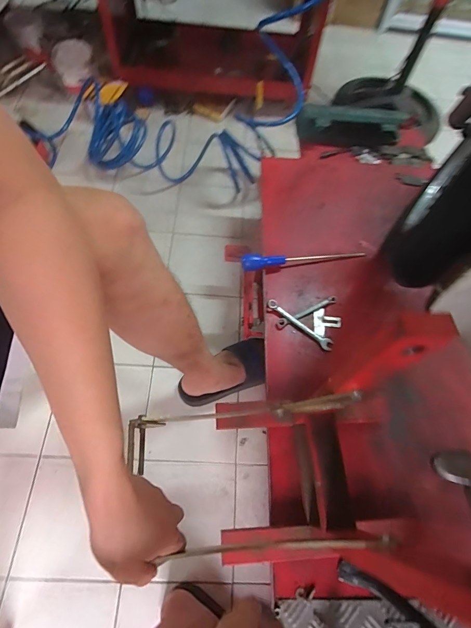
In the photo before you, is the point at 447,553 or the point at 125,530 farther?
the point at 447,553

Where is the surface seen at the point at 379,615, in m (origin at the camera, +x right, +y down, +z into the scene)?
(0.194, 0.407, 0.452)

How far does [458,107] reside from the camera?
513mm

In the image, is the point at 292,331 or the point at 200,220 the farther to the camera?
the point at 200,220

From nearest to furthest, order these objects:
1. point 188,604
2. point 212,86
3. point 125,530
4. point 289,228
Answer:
point 125,530, point 188,604, point 289,228, point 212,86

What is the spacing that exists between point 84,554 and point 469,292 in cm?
74.4

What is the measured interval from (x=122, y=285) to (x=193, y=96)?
104.9cm

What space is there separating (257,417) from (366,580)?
26.1 centimetres

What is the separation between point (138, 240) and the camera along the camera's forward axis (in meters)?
0.35

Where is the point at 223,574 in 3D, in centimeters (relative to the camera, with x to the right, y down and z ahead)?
(-2.2, 47.2, 60.5)

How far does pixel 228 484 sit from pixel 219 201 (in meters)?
0.76

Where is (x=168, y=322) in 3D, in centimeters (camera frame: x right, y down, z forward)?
(-9.5, 1.1, 47.4)

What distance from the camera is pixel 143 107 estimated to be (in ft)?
3.47

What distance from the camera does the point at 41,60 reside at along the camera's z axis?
106.6cm

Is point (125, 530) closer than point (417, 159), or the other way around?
point (125, 530)

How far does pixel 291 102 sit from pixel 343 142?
1.081 ft

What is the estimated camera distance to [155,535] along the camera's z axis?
294 mm

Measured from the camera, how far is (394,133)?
817 mm

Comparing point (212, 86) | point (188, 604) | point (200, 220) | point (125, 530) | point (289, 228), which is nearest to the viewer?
point (125, 530)

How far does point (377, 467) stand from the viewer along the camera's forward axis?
21.47 inches

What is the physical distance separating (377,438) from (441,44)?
4.570ft

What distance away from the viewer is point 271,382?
610 millimetres

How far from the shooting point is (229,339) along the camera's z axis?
824mm
